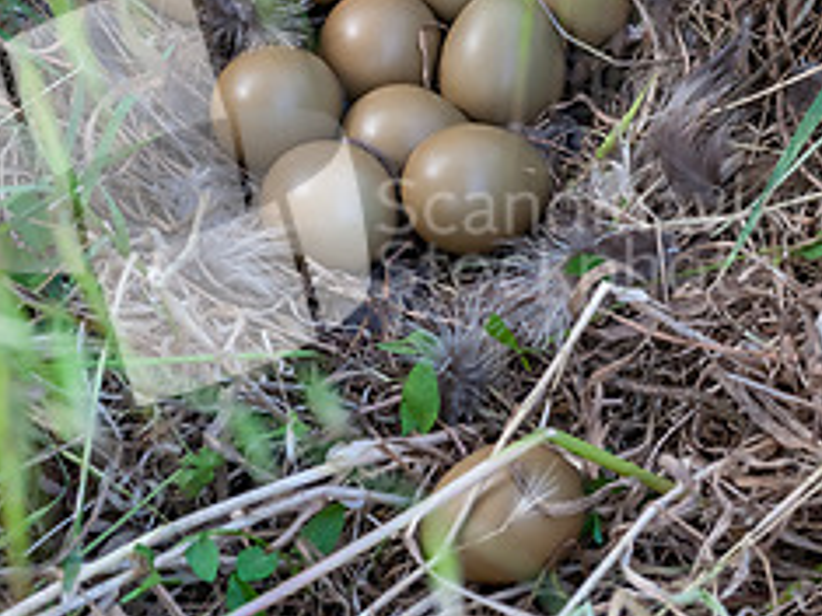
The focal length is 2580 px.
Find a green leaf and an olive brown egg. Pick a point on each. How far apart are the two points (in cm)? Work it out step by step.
Green leaf: pixel (799, 141), depth ≈ 62.9 cm
Olive brown egg: pixel (505, 516), depth ≈ 63.8 cm
Gap in the image plane ≈ 11.7 cm
Depth gap = 63.8 − 62.9 = 0.9 cm
Total distance = √(gap in the image plane² + depth gap²) = √(11.7² + 0.9²) = 11.7 cm
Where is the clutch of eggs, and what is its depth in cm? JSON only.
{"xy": [400, 22], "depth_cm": 75.4}
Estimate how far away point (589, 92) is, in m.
0.764
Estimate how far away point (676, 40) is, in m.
0.740
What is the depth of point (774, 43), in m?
0.716
